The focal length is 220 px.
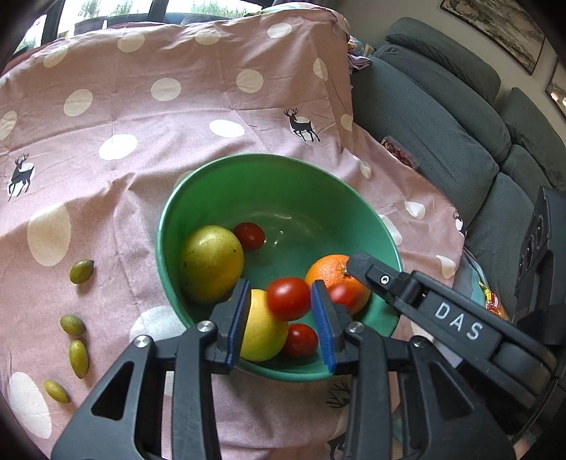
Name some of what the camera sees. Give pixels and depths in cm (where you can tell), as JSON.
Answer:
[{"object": "pink polka-dot cloth", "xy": [142, 106], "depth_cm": 30.1}, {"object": "red tomato", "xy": [288, 299]}, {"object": "yellow lemon", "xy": [264, 329], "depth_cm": 13.5}, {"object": "round green plastic bowl", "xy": [248, 159], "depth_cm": 20.1}]

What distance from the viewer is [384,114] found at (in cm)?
55.0

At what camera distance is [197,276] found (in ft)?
0.488

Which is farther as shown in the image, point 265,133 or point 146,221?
point 265,133

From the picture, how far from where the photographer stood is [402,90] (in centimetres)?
54.3

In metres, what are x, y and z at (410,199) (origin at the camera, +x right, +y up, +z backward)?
(0.343, 0.086, -0.510)

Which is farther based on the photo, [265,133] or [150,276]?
[265,133]

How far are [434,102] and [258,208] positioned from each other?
2.501ft

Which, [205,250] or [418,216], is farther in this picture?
[418,216]

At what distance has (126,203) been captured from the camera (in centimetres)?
16.9

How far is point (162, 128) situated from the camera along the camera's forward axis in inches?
11.73

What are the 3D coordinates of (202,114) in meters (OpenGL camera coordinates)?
(-0.159, 0.231, -0.360)

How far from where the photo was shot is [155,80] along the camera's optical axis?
31.6 cm

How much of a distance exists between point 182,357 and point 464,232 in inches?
26.09

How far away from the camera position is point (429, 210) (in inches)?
19.11

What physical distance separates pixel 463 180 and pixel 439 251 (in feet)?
0.879

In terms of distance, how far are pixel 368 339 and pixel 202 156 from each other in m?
0.288

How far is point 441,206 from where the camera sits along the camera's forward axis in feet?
1.591
